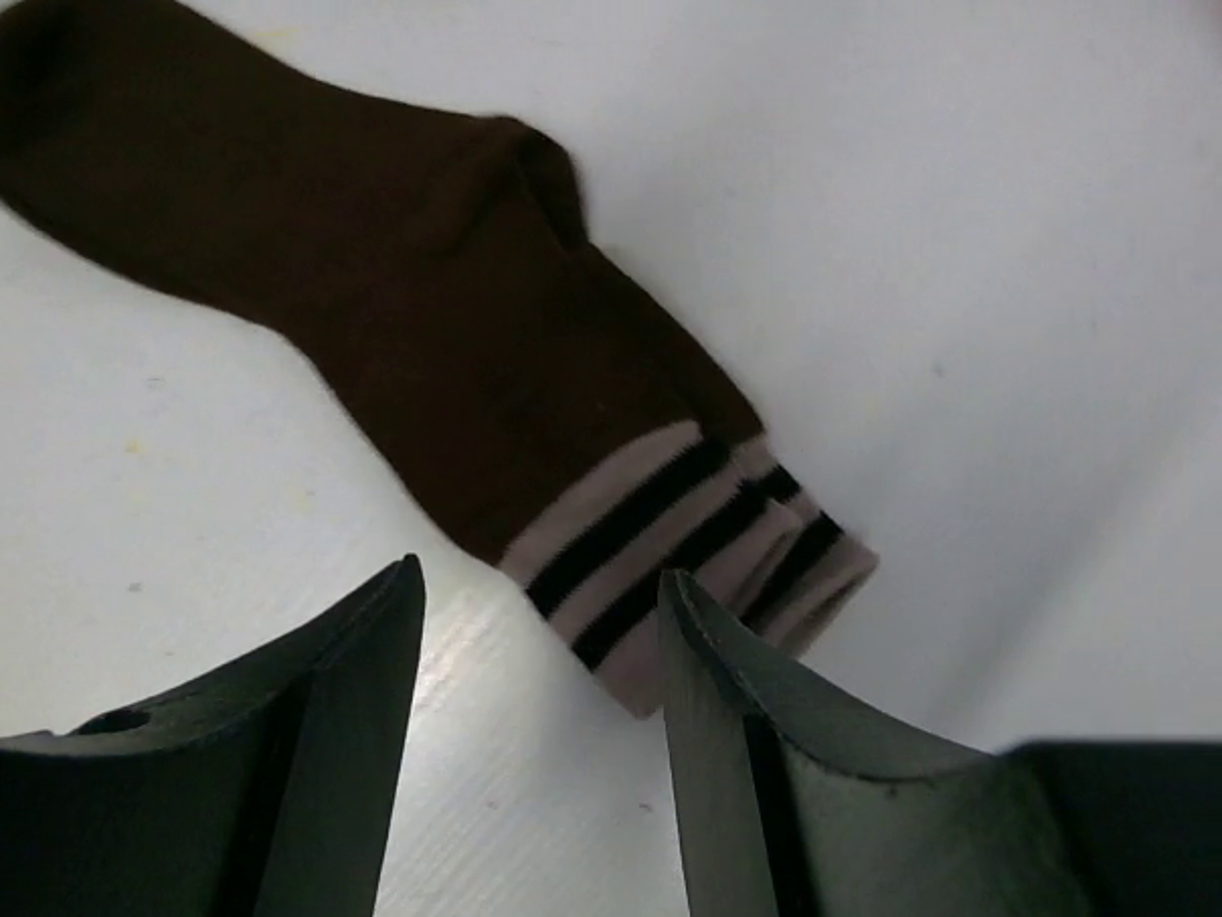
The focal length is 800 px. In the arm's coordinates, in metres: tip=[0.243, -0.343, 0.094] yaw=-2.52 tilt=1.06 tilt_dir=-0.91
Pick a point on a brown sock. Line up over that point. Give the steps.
Brown sock: at (405, 241)
Where the gripper would land: (570, 600)
Offset right in the picture ≈ -0.051 m
Offset up in the picture ≈ 0.107 m
Picture right, in the arm's axes = (cos(yaw), sin(yaw)) = (cos(-2.52), sin(-2.52)) = (-0.813, -0.582)
Picture up, in the arm's axes = (-sin(yaw), cos(yaw)) = (0.582, -0.813)
Move = offset right * picture right + offset up * picture up = -0.051 * (-0.813, -0.582) + 0.107 * (0.582, -0.813) = (0.104, -0.057) m
Target = tip + move = (0.243, -0.343) + (0.104, -0.057) = (0.347, -0.400) m
Length of the move = sqrt(0.104^2 + (-0.057)^2) = 0.119 m
Lined up to begin with (within 0.02 m)? 0.119 >= 0.02, so no
